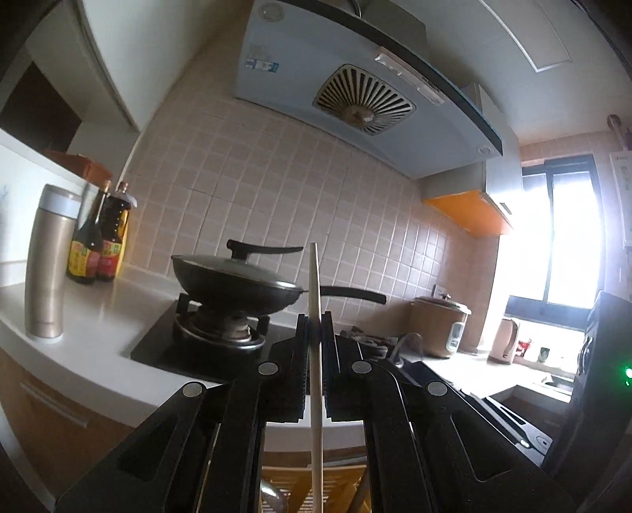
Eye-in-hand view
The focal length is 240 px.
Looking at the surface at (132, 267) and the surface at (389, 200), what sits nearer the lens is the surface at (132, 267).
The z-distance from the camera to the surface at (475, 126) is 0.56 m.
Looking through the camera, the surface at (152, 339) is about 0.35 m away.
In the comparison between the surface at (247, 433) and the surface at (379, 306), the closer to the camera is the surface at (247, 433).
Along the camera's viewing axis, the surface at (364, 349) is 0.64 m out.
